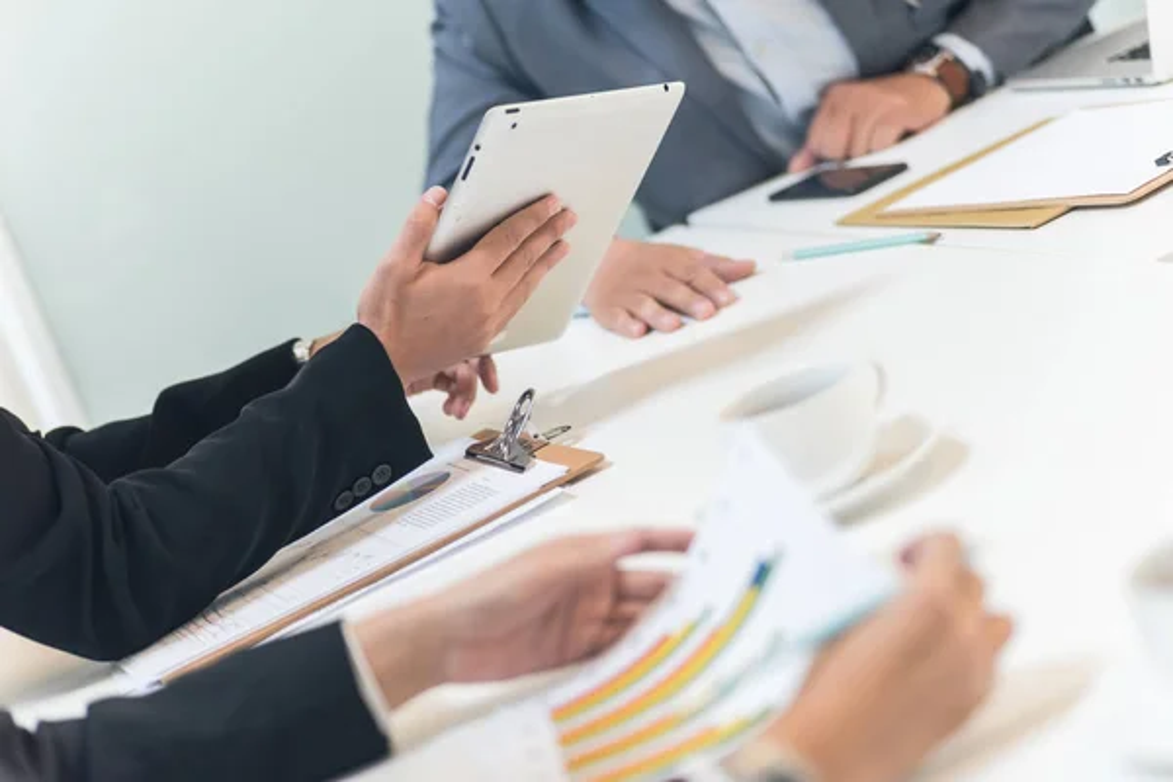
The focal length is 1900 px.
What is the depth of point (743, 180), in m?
1.98
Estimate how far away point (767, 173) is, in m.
1.99
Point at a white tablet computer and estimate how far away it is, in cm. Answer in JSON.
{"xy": [564, 169], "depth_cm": 135.5}
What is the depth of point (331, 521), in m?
1.32
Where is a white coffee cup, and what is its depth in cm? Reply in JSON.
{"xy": [820, 421], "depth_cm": 110.2}
